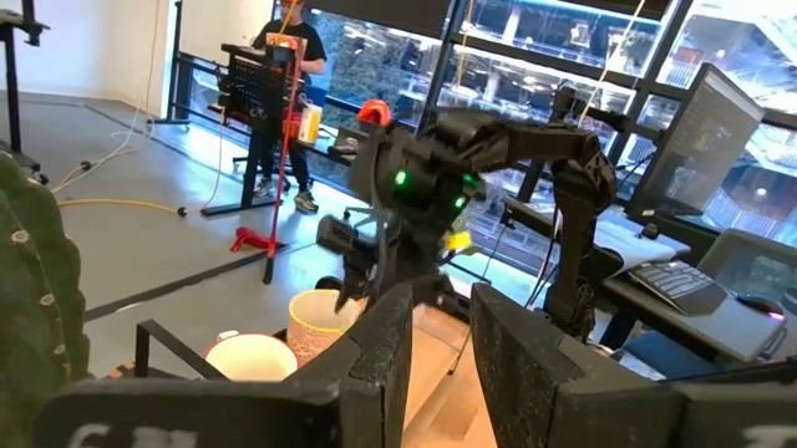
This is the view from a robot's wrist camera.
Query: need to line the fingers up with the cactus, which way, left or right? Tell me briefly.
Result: Left!
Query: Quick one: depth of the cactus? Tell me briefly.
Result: Estimated at 7.1 inches.
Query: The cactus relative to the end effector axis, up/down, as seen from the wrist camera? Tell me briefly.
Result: Looks like 1.5 inches down.
